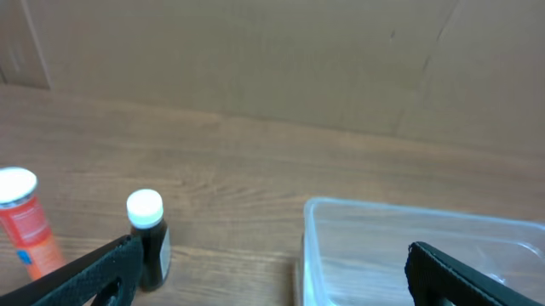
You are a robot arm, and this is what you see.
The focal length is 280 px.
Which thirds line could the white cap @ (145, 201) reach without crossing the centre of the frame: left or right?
Left.
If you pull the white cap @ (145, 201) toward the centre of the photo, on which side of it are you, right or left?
Right.
